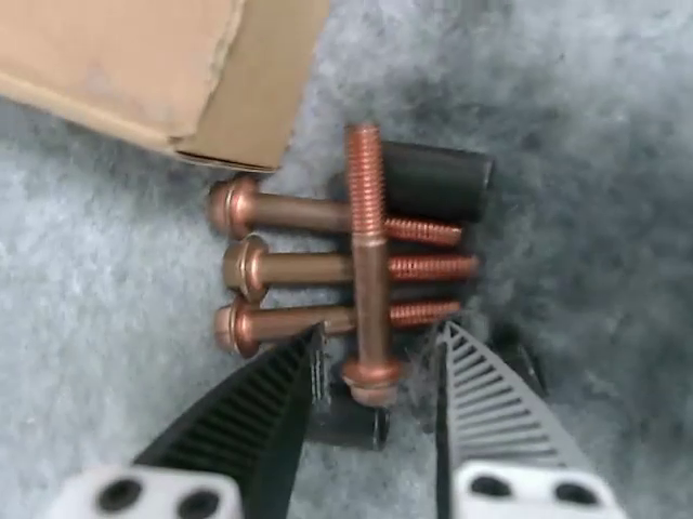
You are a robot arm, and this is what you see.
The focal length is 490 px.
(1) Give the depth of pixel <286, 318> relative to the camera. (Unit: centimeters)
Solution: Estimated at 15.0 cm.
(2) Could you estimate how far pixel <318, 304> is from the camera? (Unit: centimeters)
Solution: 15.5 cm from the camera.
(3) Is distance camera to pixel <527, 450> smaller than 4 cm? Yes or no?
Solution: No.
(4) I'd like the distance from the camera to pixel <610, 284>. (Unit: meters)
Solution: Roughly 0.127 m.
